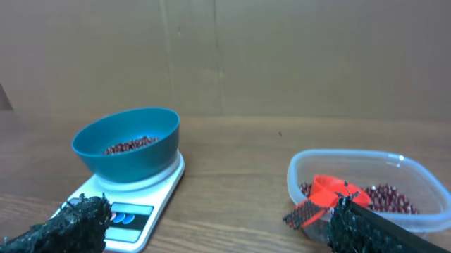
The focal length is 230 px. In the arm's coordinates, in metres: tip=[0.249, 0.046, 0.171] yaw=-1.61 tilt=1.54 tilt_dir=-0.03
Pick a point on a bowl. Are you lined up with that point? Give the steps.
Bowl: at (129, 166)
Where the gripper would land if lowered straight down: below the picture
Offset right in the picture ≈ -0.141 m
Offset up in the picture ≈ 0.187 m
Picture right, in the arm's axes = (cos(yaw), sin(yaw)) = (cos(-1.61), sin(-1.61)) = (-0.039, -0.999)
Picture up, in the arm's axes = (-sin(yaw), cos(yaw)) = (0.999, -0.039)
Move = offset right × picture right + offset up × picture up = -0.141 × (-0.039, -0.999) + 0.187 × (0.999, -0.039) = (0.192, 0.134) m
Target = tip + move = (0.249, 0.046) + (0.192, 0.134) = (0.441, 0.180) m
Distance to move = √(0.192² + 0.134²) = 0.234 m
Lined up (within 0.02 m)? 0.234 ≥ 0.02, so no
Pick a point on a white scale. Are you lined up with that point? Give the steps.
White scale: at (138, 199)
Where the gripper would land if lowered straight down: below the picture
Offset right in the picture ≈ -0.140 m
Offset up in the picture ≈ 0.182 m
Picture right, in the arm's axes = (cos(yaw), sin(yaw)) = (cos(-1.61), sin(-1.61)) = (-0.039, -0.999)
Picture up, in the arm's axes = (-sin(yaw), cos(yaw)) = (0.999, -0.039)
Move = offset right × picture right + offset up × picture up = -0.140 × (-0.039, -0.999) + 0.182 × (0.999, -0.039) = (0.187, 0.133) m
Target = tip + move = (0.249, 0.046) + (0.187, 0.133) = (0.436, 0.179) m
Distance to move = √(0.187² + 0.133²) = 0.229 m
Lined up (within 0.02 m)? 0.229 ≥ 0.02, so no
